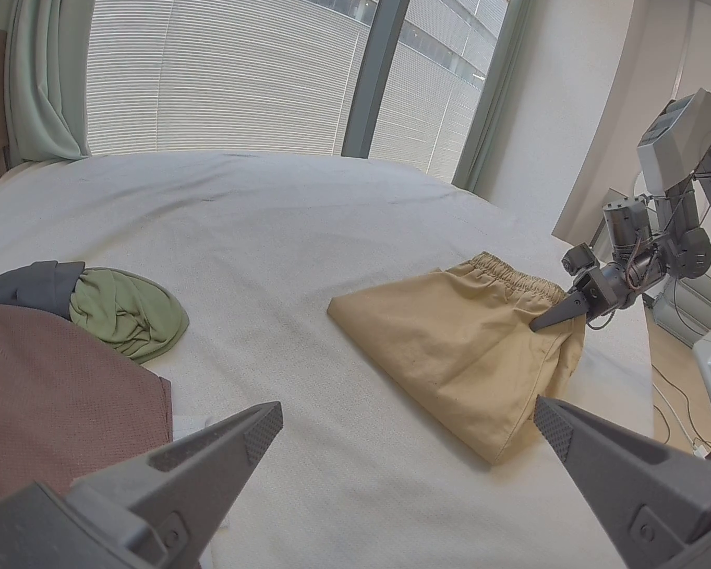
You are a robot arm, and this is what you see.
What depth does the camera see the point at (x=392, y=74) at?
Somewhere near 123.4 cm.
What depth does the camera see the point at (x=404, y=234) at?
Somewhere near 58.3 cm.
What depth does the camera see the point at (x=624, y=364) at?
Somewhere near 32.4 cm.
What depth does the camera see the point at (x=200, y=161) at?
Somewhere near 79.8 cm.
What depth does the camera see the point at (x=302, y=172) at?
Somewhere near 89.3 cm.
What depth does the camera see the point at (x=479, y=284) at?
Somewhere near 33.9 cm.
